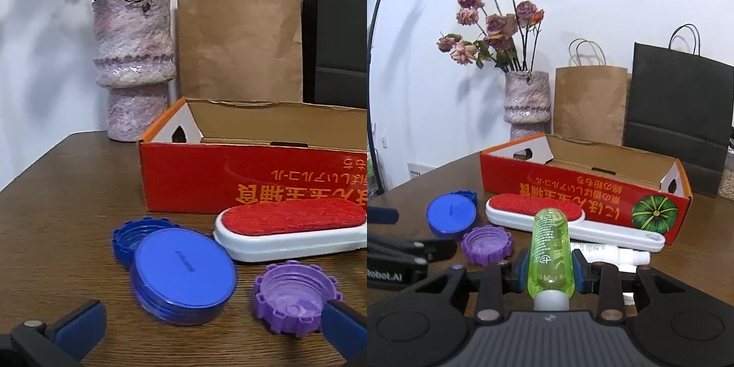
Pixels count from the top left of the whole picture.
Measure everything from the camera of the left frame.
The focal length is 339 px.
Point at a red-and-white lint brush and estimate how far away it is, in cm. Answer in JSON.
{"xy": [289, 227], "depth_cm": 24.8}
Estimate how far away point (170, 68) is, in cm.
49.6
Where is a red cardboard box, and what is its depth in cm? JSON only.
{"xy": [302, 185], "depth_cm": 29.6}
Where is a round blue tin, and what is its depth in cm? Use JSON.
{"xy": [184, 275], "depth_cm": 19.9}
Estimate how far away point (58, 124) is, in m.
0.628
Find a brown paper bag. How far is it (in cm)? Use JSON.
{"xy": [238, 39], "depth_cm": 49.0}
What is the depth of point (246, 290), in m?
0.229
